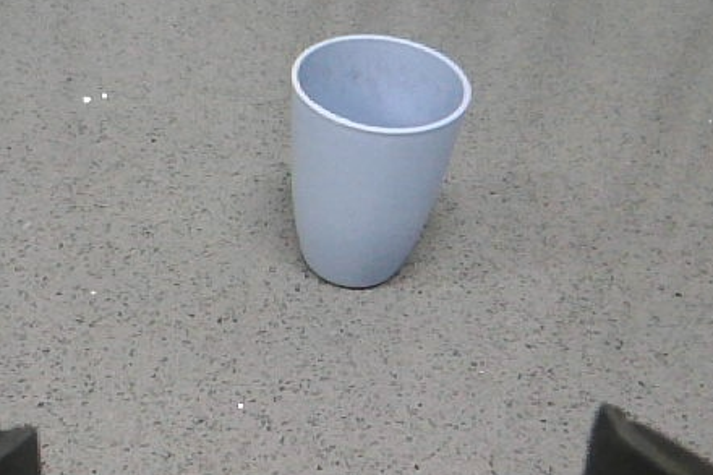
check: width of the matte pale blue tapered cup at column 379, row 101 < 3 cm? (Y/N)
N
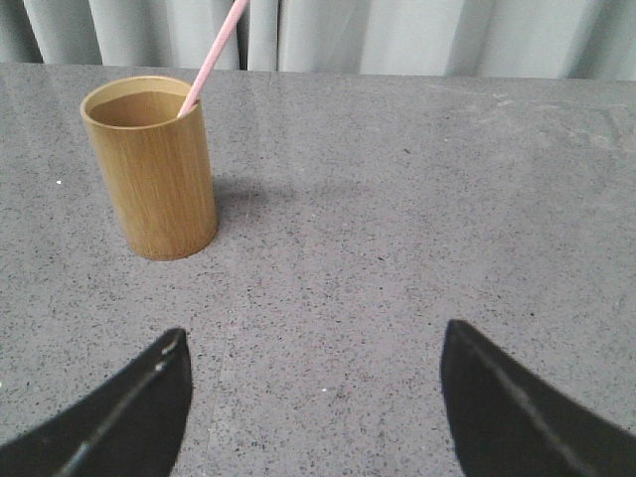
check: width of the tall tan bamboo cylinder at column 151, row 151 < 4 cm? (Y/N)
N
